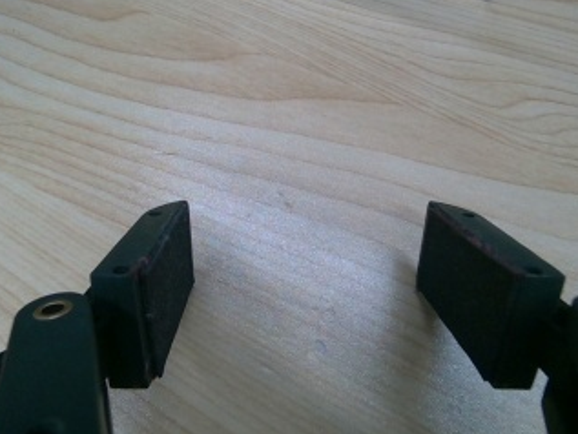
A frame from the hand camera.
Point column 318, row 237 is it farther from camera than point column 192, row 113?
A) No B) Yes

A) No

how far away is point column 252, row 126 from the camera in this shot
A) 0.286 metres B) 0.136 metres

B) 0.136 metres

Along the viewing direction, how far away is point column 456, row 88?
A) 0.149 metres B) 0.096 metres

A) 0.149 metres

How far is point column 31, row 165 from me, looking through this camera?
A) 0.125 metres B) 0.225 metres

A) 0.125 metres

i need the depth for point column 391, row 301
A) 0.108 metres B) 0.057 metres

A) 0.108 metres

